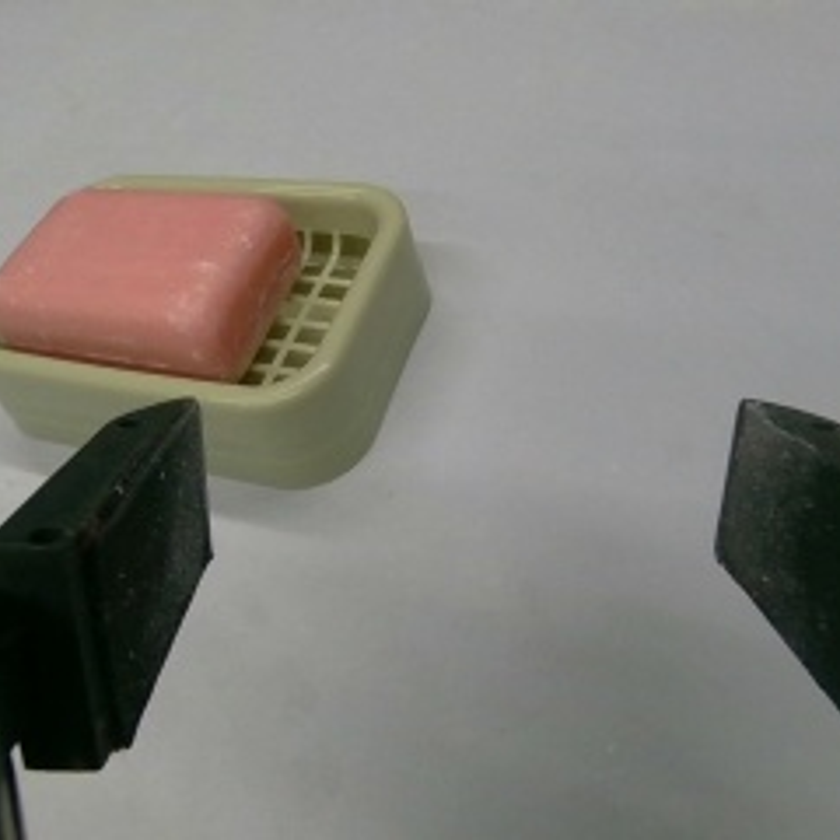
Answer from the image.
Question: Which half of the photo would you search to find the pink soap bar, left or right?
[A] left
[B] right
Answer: A

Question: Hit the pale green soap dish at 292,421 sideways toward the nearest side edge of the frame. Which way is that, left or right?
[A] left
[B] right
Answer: A

